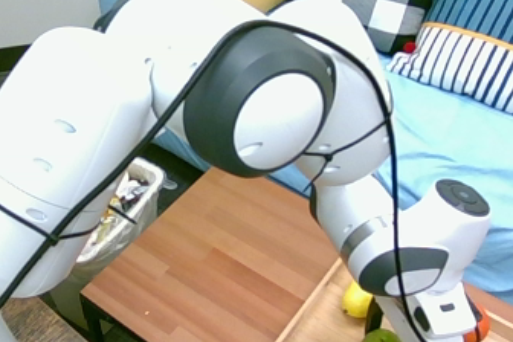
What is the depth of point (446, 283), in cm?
75.6
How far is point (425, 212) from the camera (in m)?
0.698
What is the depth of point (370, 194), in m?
0.745
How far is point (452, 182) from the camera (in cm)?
71.8
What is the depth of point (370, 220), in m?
0.717
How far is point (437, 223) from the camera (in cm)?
69.2
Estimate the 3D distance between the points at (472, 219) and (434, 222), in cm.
4.2
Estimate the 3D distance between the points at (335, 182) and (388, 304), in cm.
39.9
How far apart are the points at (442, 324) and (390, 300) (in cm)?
12.5
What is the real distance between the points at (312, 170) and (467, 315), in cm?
36.4
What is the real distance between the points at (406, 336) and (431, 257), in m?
0.199
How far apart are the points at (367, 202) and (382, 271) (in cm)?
9.1
